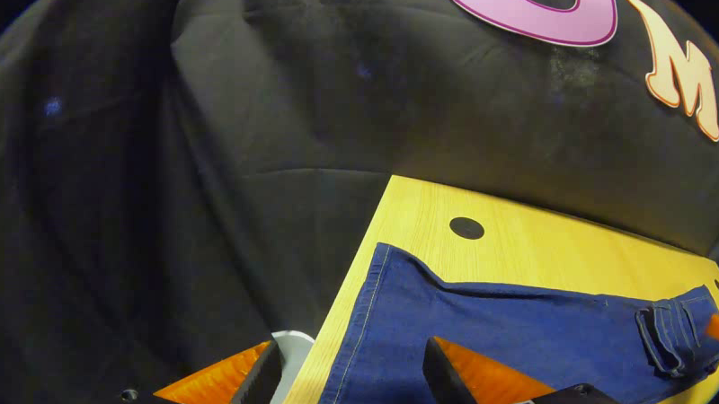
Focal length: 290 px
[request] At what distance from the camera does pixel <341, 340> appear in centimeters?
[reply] About 22.6 centimeters.
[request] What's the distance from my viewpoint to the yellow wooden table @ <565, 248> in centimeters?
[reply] About 35.9 centimeters.
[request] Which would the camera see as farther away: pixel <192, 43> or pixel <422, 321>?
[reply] Pixel <192, 43>.
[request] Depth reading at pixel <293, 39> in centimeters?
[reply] About 36.4 centimeters.
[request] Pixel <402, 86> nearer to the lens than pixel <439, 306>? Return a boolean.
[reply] False
